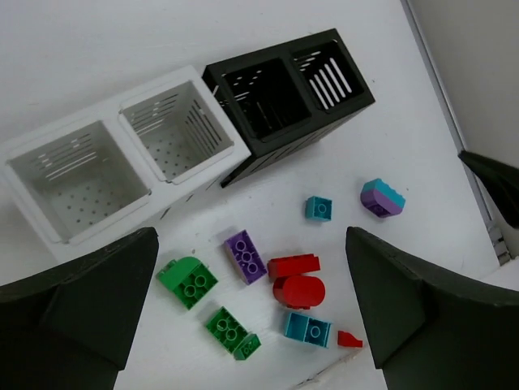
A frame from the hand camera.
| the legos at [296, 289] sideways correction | right by 0.051m |
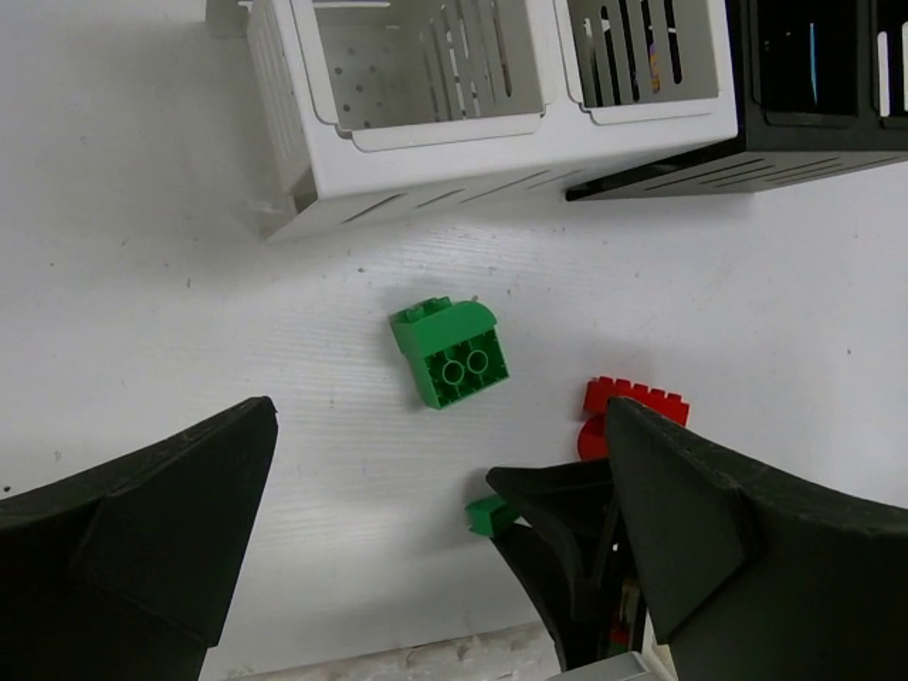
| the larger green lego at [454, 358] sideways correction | right by 0.004m |
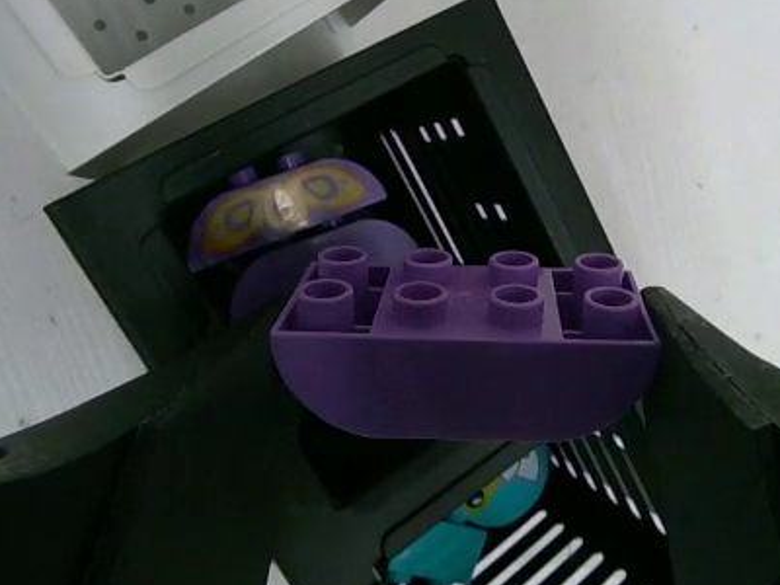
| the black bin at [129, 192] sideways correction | left by 0.067m |
